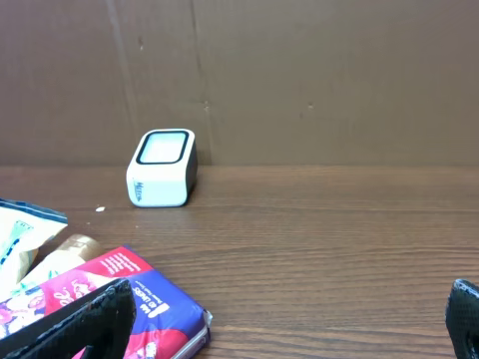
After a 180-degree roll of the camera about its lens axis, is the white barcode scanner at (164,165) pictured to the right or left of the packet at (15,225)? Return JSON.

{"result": "left"}

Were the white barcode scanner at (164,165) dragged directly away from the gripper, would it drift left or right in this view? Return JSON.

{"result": "left"}

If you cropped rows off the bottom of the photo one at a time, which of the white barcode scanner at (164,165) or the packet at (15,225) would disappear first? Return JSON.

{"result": "the packet"}

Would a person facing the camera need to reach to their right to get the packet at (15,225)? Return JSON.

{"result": "yes"}

